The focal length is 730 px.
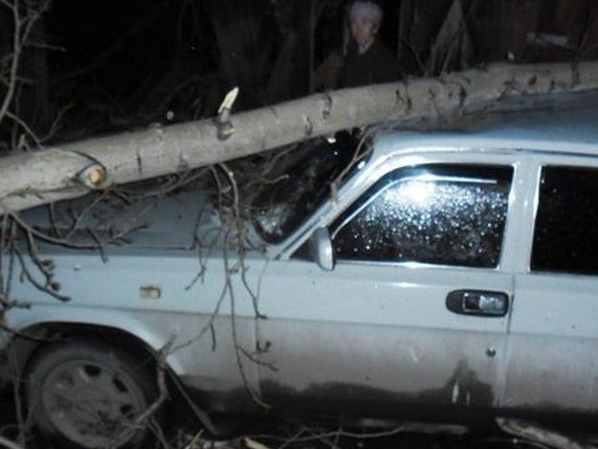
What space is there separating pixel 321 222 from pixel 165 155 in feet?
2.37

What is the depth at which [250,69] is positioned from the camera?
7.74m

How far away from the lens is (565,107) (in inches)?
147

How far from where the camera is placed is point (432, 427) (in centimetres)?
348

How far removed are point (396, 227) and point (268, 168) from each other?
838mm

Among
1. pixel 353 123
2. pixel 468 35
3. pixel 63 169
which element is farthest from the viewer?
pixel 468 35

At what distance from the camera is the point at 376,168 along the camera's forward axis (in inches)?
123

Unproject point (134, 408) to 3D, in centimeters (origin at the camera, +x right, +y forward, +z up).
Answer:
(-78, 351, -87)

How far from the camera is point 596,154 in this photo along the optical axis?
10.1ft

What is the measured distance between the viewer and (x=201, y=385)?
3.46 meters

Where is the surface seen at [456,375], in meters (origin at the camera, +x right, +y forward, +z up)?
(0.71, 3.24, -0.68)

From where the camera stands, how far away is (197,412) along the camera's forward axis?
138 inches

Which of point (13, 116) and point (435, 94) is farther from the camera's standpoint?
point (435, 94)

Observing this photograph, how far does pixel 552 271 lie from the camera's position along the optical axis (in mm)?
3132

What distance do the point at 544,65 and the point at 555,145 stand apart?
1.29m

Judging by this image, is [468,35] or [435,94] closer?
[435,94]

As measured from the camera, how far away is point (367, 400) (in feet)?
11.1

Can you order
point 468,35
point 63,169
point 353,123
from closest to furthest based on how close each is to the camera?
point 63,169, point 353,123, point 468,35

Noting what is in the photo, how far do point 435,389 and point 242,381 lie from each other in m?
0.89

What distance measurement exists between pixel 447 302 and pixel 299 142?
114cm

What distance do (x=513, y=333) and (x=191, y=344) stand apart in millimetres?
1443

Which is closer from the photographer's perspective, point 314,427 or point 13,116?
point 13,116

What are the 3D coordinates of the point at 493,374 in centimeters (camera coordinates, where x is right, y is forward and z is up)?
(87, 322, -67)
